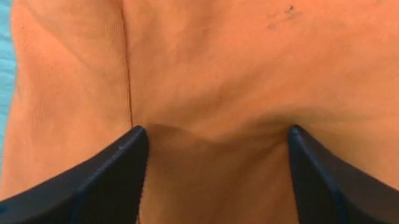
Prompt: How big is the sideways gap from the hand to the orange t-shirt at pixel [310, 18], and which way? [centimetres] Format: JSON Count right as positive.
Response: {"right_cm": 3.5}

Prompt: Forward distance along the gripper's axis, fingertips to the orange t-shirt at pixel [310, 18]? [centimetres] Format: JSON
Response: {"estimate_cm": 2.9}

